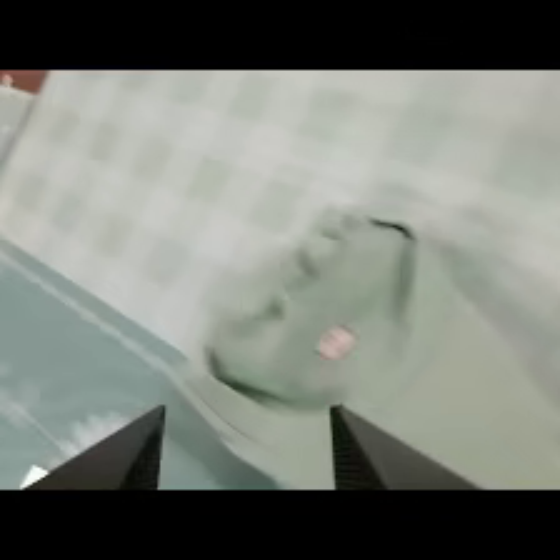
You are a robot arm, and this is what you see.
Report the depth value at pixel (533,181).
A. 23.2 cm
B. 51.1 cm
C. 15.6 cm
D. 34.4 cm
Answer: D
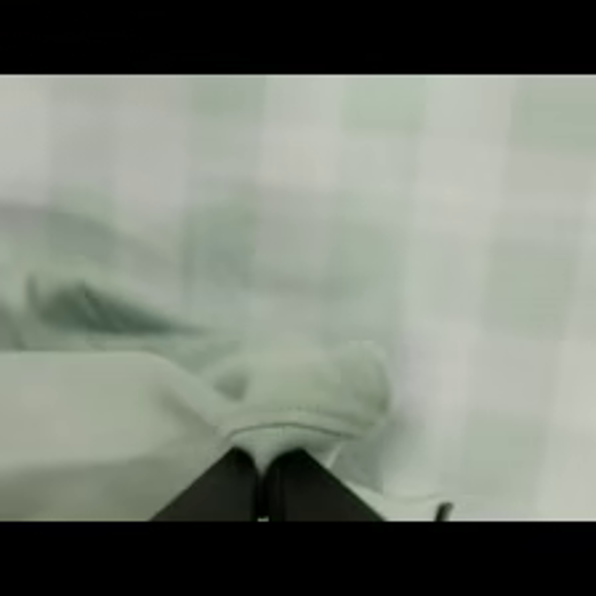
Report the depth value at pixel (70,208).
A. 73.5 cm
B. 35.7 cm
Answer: B
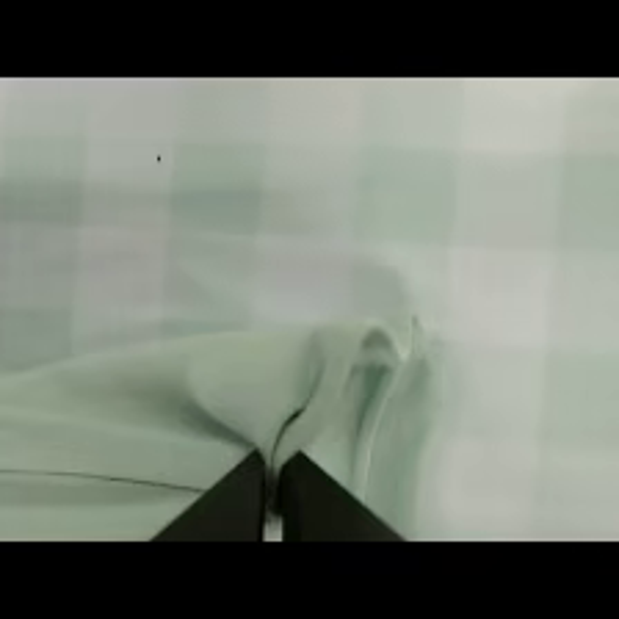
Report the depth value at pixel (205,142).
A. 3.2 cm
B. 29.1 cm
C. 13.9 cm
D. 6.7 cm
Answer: B
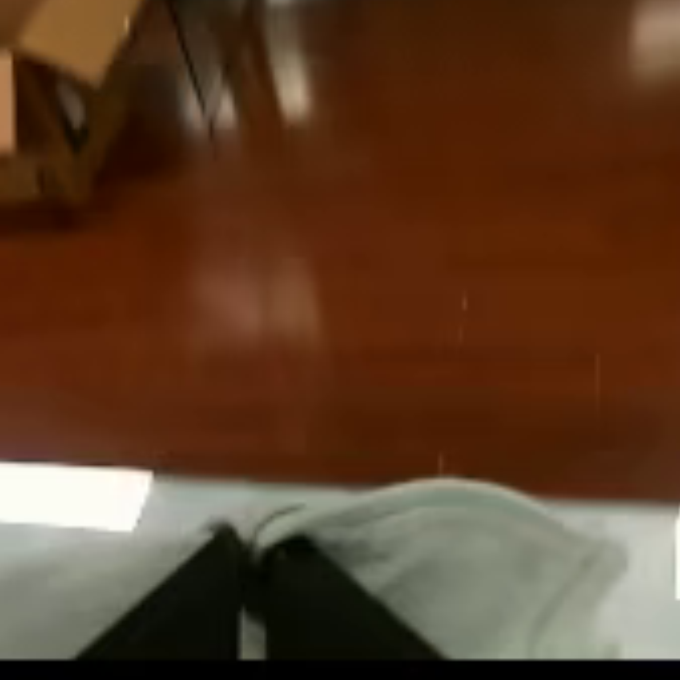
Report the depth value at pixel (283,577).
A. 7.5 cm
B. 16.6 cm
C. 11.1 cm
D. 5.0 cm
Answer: B
